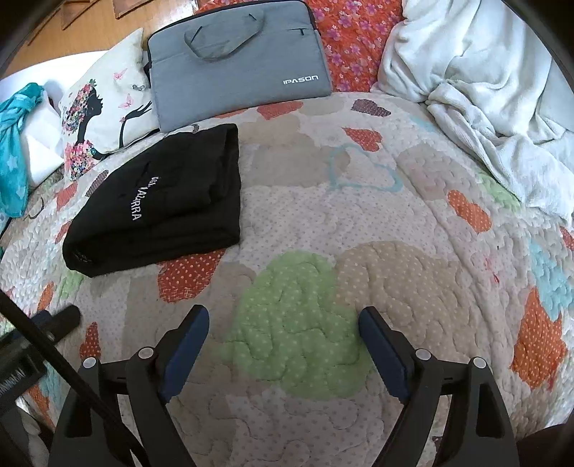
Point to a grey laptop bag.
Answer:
[237,58]

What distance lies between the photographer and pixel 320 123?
0.284 meters

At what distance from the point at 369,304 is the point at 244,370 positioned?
7.9 centimetres

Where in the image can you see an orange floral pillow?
[355, 40]

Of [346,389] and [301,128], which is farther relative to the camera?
[301,128]

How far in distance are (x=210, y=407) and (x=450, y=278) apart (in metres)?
0.173

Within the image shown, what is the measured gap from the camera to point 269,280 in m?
0.141

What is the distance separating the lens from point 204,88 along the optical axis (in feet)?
1.123

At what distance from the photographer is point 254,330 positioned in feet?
0.393

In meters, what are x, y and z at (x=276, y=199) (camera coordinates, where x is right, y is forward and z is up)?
(-0.006, 0.191, 0.042)

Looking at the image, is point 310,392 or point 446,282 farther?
point 446,282

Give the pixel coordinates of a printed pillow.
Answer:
(104,111)

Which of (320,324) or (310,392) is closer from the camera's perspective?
(310,392)

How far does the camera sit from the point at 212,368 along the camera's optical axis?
0.351 feet

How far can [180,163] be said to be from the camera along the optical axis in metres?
0.181

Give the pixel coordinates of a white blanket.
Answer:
[495,90]

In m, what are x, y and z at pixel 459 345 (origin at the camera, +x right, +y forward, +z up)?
(0.108, 0.093, -0.060)

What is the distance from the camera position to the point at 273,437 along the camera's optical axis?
78mm

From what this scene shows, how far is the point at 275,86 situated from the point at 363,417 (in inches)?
19.04

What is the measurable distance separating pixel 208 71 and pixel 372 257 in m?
0.465

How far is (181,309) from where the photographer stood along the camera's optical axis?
13.4 centimetres
